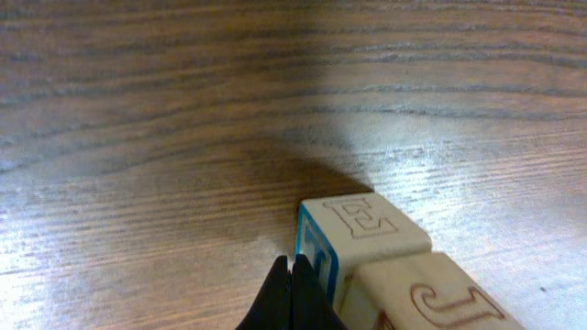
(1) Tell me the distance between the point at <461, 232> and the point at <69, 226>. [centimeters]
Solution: 14.9
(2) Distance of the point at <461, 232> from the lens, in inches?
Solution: 5.3
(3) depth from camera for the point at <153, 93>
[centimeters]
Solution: 7.7
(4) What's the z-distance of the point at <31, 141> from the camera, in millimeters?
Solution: 73
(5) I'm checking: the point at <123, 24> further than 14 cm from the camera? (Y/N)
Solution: N.
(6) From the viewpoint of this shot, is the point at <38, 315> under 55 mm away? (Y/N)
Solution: N.
